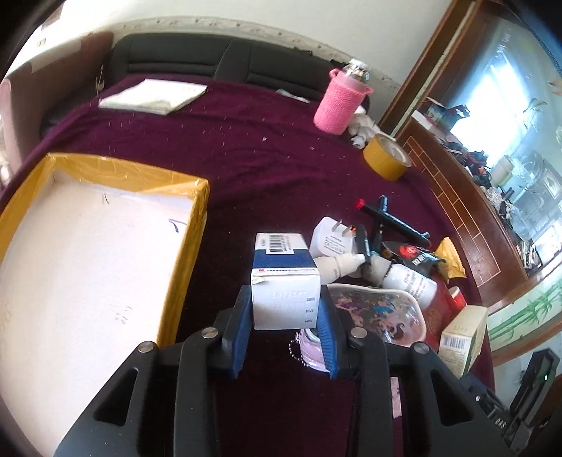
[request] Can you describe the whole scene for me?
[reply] A table covered in dark maroon cloth holds a pale, yellow-rimmed bin on the left and a cluttered pile of small items on the right. The black gripper is holding a small white and blue carton above the table. A pink bottle, a roll of tape and some white paper sit toward the back, with a dark padded seat behind the table.
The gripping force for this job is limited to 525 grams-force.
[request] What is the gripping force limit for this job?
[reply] 525 grams-force
[request] Pick the nearer of the maroon velvet cloth at pixel (246, 155) and the white plastic bottle at pixel (411, 281).
[reply] the white plastic bottle
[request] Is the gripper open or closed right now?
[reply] Closed on an object
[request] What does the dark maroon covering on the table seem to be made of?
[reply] Fabric
